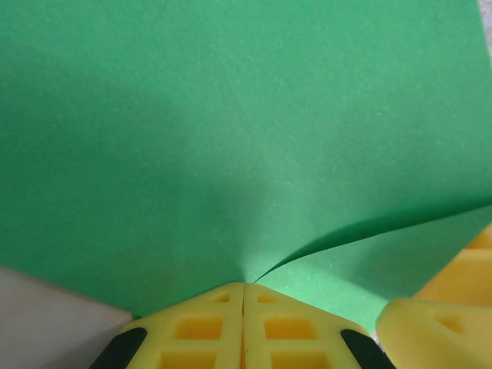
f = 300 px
The left-right offset of the green paper located at x=187, y=141 with respect to the end effector is 1.2 centimeters to the left.
